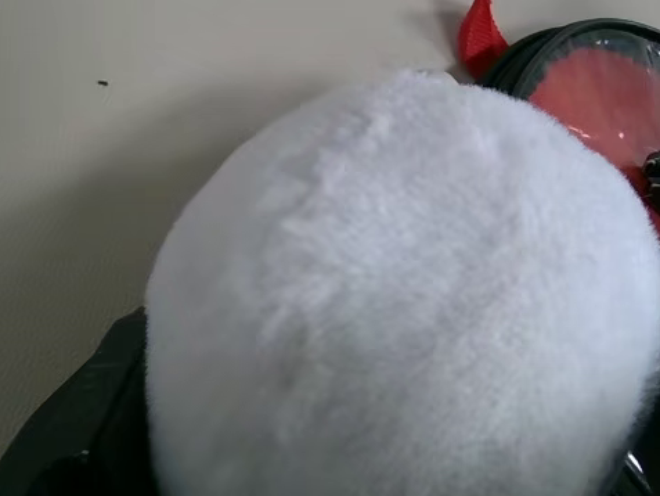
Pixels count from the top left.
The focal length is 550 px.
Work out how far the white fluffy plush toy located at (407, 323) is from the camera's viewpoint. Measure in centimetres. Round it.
About 6 cm
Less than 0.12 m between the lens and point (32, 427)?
Yes
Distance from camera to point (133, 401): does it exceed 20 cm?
No
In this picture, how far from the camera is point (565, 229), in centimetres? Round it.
About 6 cm
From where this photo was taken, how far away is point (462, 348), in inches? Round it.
About 2 in
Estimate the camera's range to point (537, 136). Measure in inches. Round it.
About 3 in
